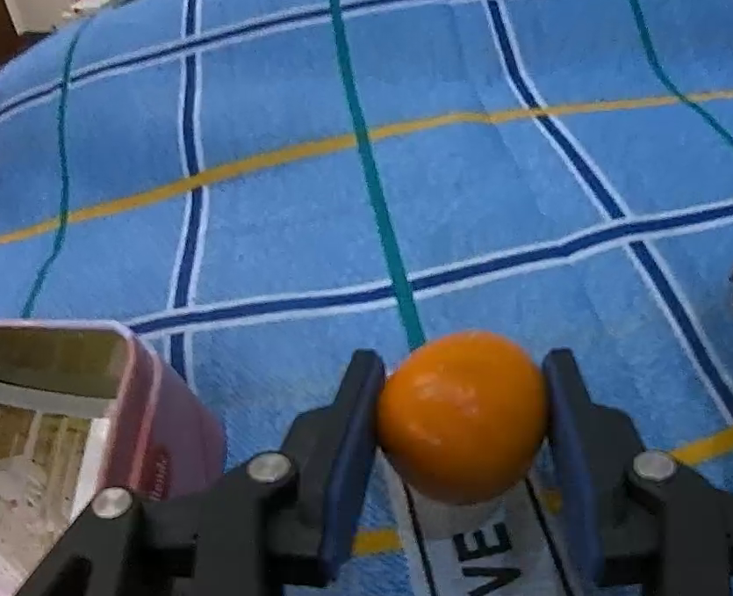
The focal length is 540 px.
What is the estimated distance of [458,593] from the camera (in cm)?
11.4

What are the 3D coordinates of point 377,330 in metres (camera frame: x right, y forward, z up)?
(0.003, 0.166, -0.010)

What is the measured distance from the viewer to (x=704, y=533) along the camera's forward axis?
0.059 meters

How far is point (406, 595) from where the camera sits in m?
0.116

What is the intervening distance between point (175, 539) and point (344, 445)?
34mm

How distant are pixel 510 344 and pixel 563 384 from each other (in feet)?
0.049

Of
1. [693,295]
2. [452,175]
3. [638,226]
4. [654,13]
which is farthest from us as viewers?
[654,13]

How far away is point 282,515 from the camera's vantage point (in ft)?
0.260

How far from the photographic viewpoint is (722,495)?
0.069 m

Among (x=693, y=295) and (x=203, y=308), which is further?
(x=203, y=308)

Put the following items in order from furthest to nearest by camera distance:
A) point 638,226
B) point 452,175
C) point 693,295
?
point 452,175 > point 638,226 > point 693,295

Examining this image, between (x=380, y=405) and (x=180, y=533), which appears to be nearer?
(x=180, y=533)

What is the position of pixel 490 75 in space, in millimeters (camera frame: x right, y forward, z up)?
(56, 231, 104)

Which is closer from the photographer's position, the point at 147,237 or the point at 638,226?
the point at 638,226

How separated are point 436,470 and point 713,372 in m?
0.092

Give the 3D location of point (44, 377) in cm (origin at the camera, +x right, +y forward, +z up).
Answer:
(-11.1, 15.9, -3.0)

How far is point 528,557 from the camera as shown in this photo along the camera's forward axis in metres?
0.115

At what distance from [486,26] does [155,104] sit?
6.59 inches

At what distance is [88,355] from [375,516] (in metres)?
0.089

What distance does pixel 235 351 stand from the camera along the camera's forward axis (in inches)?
6.69

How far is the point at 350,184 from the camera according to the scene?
20.9cm

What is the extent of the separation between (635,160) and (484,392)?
141 millimetres

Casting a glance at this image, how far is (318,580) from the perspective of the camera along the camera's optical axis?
0.075 meters
